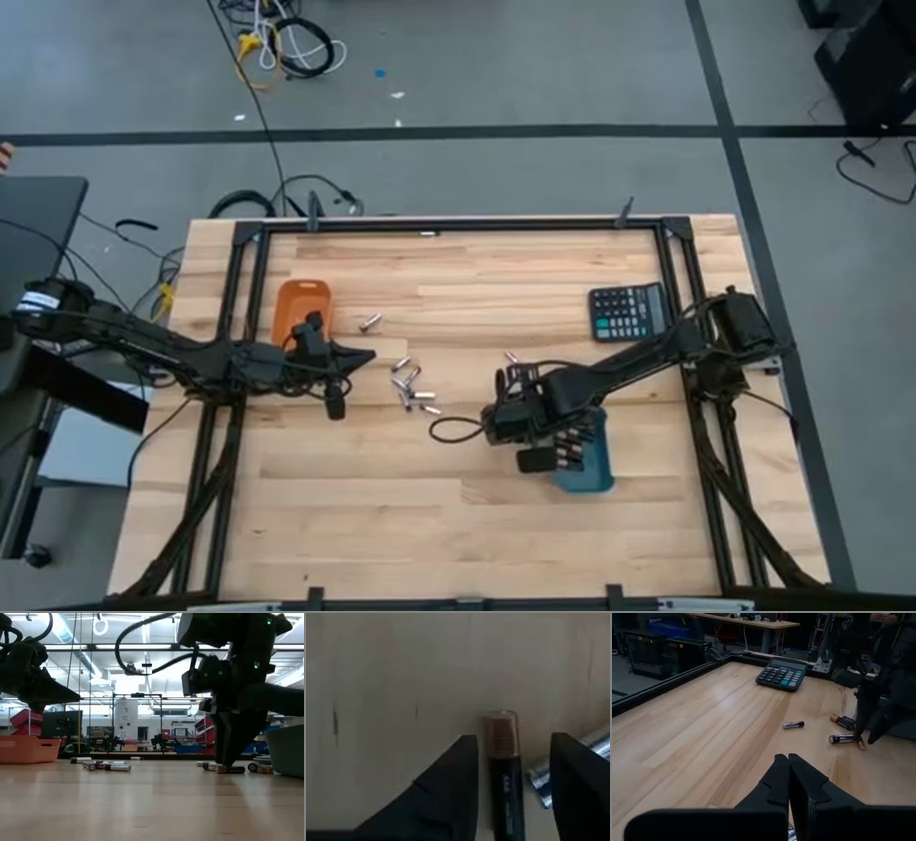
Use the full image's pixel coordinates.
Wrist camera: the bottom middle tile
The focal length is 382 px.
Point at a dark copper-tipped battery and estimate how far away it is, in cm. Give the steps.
Pixel: (503, 779)
Edge pixels: (489, 781), (522, 778)
Span in pixels = √((522 − 489)² + (781 − 778)²) = 33 px
Real span ≈ 1.0 cm
Depth = focal length × real span / span in pixels = 382 × 1.0 / 33 = 11.6 cm
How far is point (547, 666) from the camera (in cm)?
12.2
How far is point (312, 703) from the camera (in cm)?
11.3
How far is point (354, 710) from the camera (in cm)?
11.5
